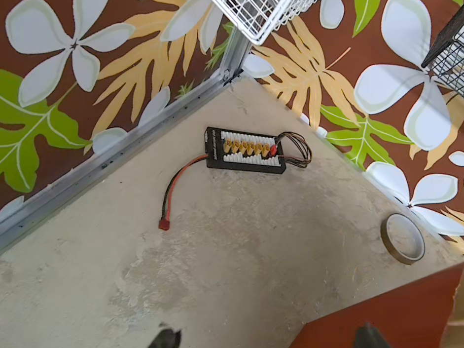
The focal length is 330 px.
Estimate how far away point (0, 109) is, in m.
0.308
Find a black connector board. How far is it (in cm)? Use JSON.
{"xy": [238, 150], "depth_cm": 55.7}
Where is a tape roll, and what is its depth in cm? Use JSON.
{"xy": [399, 224], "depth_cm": 63.4}
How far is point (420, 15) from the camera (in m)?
0.513
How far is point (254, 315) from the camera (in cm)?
43.9
